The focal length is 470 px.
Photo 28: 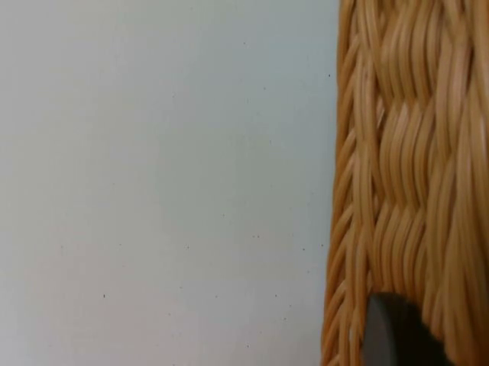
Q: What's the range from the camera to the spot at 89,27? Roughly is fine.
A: Approximately 0.22m.
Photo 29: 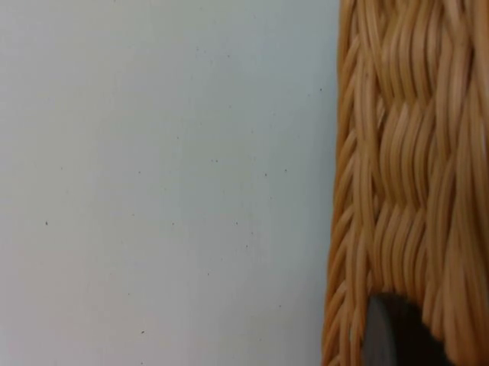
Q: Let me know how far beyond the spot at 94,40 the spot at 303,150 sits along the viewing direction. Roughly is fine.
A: Approximately 0.06m.
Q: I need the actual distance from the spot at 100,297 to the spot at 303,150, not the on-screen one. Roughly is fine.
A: Approximately 0.14m.
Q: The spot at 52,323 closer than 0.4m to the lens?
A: Yes.
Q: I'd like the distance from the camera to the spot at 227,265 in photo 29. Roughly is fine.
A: Approximately 0.25m.
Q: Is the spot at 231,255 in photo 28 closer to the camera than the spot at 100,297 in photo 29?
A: No.
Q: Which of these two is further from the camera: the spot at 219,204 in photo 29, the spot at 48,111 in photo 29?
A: The spot at 219,204 in photo 29.
